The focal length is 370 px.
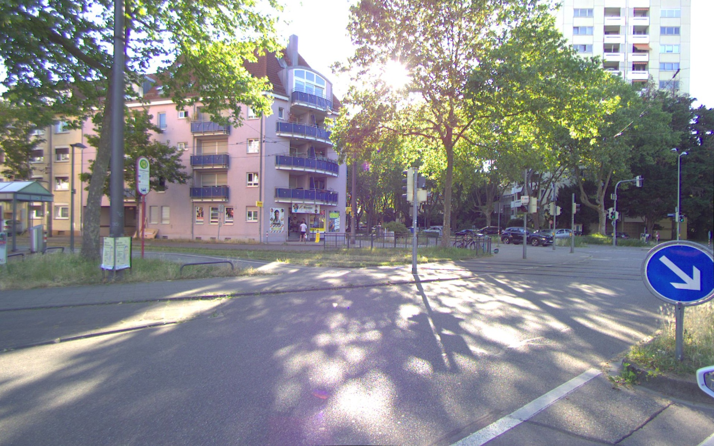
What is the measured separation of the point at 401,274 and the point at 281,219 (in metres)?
22.2

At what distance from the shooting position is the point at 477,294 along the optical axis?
848cm

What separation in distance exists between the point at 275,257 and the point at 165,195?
75.9 ft

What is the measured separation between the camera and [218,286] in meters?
8.94

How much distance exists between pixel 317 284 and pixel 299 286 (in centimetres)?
50

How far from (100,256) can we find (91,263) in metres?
1.65

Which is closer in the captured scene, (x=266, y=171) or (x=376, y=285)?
(x=376, y=285)

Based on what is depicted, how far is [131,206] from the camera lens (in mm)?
41815

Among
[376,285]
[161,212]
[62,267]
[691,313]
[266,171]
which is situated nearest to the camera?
[691,313]

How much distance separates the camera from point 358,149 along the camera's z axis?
23867 mm

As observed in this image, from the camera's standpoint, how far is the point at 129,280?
9.85m

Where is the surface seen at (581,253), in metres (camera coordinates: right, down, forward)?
(12.21, 1.47, 20.17)

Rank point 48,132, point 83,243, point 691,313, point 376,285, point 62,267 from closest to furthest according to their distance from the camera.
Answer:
point 691,313, point 376,285, point 62,267, point 83,243, point 48,132

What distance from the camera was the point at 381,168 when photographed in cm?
4528

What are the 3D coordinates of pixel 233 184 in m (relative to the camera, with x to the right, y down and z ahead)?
(-10.79, -3.42, 31.29)

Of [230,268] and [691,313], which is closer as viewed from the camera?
[691,313]

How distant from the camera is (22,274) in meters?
9.68

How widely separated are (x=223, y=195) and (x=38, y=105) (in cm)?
2040

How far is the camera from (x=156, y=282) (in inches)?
375

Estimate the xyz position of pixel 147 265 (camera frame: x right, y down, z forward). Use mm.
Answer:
(-6659, 1208, 11478)

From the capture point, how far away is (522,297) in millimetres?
8168

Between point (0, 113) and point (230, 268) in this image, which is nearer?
point (230, 268)

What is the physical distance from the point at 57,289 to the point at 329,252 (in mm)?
10949
